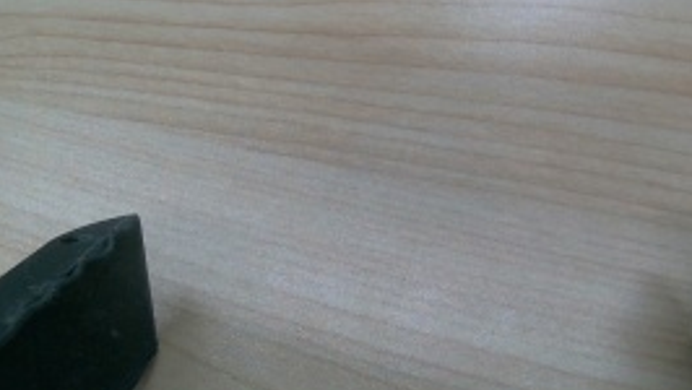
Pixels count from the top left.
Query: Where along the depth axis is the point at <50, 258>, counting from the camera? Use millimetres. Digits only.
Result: 74
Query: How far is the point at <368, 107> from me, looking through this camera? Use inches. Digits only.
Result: 5.0
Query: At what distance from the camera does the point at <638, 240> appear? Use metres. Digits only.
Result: 0.110
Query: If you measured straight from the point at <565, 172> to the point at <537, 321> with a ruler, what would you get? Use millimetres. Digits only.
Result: 33
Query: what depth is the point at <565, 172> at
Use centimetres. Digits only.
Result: 11.7
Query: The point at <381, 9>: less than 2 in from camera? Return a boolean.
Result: False
